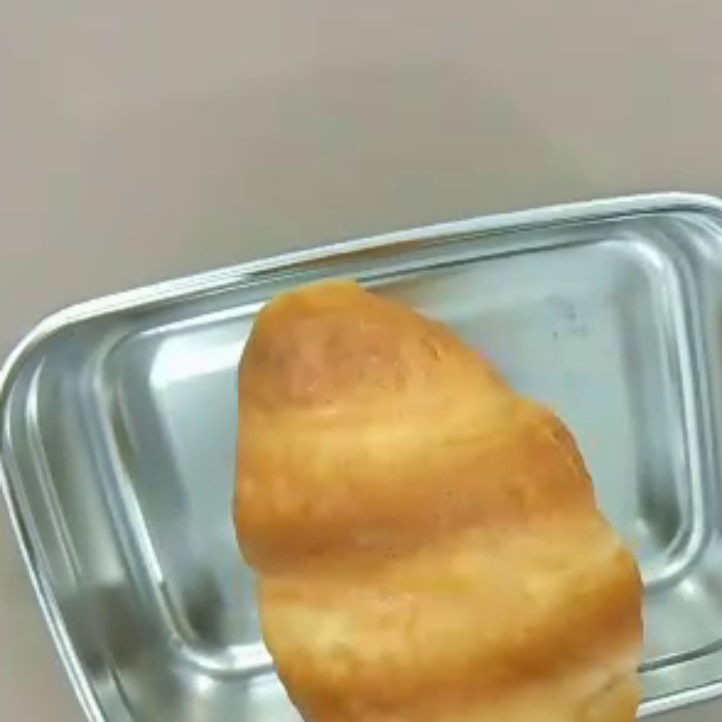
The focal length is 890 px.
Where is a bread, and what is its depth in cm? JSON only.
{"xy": [423, 644], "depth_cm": 10.0}
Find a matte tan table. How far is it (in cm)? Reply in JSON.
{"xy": [303, 33], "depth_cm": 21.2}
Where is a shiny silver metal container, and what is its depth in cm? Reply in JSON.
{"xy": [158, 600], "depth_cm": 24.3}
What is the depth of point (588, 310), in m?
0.240
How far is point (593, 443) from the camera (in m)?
0.253
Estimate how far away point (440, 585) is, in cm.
10.1
